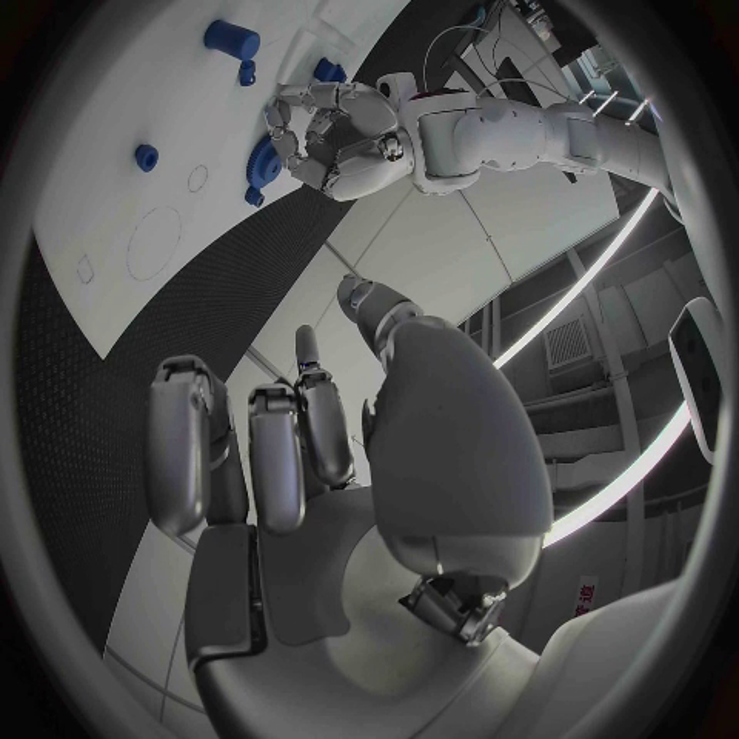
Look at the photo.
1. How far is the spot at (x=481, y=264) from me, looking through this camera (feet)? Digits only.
4.3
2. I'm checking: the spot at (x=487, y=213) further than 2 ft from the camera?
Yes
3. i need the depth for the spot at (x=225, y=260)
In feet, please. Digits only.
0.9
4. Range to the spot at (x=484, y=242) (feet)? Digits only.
4.1
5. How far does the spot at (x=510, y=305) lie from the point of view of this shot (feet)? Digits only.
9.6
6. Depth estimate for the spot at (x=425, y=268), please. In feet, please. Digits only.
4.7
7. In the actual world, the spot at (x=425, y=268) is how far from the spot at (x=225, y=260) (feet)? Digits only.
4.7
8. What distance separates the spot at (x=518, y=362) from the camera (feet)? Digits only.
7.6
